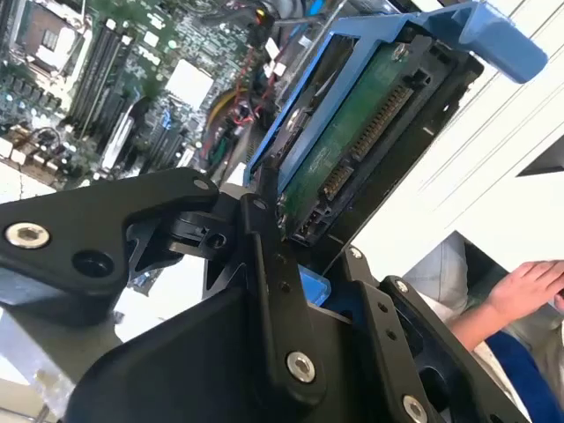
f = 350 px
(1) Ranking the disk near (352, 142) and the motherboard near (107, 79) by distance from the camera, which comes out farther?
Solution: The motherboard is the more distant one.
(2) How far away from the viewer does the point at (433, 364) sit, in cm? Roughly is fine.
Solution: The depth is 10cm.
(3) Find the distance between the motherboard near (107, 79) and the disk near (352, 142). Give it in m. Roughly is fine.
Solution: That's roughly 0.42m.
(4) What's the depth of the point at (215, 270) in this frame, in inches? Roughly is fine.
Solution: It's about 4in away.
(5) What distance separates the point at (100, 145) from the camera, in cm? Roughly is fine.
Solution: It's 48cm away.
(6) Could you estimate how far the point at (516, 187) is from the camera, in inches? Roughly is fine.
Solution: Approximately 26in.
